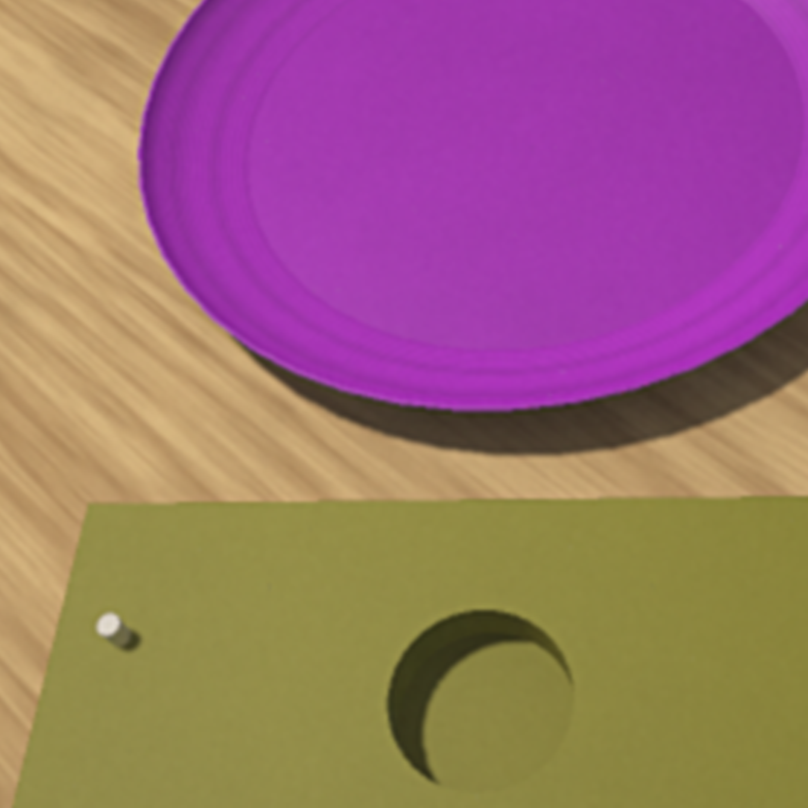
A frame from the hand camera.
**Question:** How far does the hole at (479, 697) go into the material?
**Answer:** 1.4 centimeters

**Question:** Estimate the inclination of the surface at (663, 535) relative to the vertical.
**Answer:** 90°

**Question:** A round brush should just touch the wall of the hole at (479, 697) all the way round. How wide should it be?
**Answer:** 4.0 centimeters

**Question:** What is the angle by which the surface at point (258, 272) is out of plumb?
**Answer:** 68°

